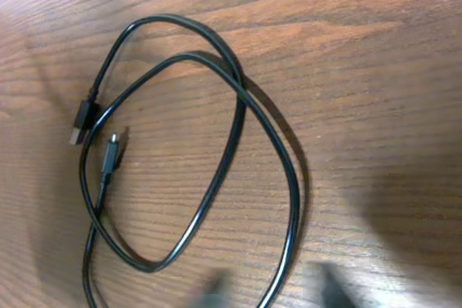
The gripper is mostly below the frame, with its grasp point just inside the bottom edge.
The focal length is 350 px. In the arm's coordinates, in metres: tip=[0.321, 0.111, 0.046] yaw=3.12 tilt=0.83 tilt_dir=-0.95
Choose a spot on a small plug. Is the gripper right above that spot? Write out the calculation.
Small plug: at (89, 108)
Spot straight below the gripper: (341, 286)
Error right in the image ≈ -0.179 m
Error up in the image ≈ 0.111 m
Image right, in the arm's axes = (cos(yaw), sin(yaw)) = (cos(3.12), sin(3.12)) = (-1.000, 0.022)
Image up, in the arm's axes = (-sin(yaw), cos(yaw)) = (-0.022, -1.000)
Move = error right × image right + error up × image up = -0.179 × (-1.000, 0.022) + 0.111 × (-0.022, -1.000) = (0.177, -0.115) m
New position = tip + move = (0.321, 0.111) + (0.177, -0.115) = (0.498, -0.004) m
Length of the move = √(0.177² + (-0.115)²) = 0.211 m
Lined up (within 0.02 m)? 0.211 ≥ 0.02, so no
